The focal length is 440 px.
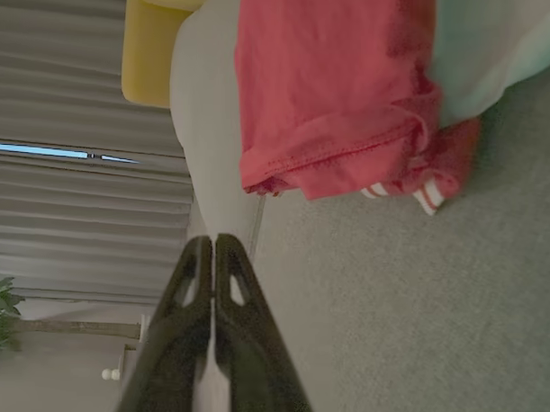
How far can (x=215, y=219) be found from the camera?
751mm

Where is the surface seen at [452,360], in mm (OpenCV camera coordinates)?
(63, 56, 168)

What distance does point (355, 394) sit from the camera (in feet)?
0.724

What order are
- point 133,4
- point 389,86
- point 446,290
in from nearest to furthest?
point 389,86
point 446,290
point 133,4

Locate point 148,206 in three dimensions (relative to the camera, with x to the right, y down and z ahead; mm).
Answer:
(-1128, 2, 3862)

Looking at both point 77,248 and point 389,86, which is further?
point 77,248

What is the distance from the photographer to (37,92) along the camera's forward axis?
131.03 inches

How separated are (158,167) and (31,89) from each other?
1.195 metres

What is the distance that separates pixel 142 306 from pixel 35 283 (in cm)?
102.4

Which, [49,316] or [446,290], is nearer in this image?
[446,290]

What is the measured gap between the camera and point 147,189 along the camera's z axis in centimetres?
380.3

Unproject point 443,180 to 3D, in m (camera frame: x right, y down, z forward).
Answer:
(0.058, -0.009, 0.164)

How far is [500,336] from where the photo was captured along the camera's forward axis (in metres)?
0.152

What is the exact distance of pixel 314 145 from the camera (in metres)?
0.175

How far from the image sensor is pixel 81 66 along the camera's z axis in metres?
3.347

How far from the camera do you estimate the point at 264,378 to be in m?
0.066

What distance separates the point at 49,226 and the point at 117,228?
0.605 m

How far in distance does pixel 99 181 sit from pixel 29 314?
138.2 centimetres

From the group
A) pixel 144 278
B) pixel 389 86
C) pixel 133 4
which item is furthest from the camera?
pixel 144 278

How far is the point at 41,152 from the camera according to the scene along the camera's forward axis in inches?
137.16

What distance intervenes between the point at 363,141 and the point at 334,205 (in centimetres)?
10.6

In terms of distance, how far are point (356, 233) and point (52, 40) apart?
3713 millimetres
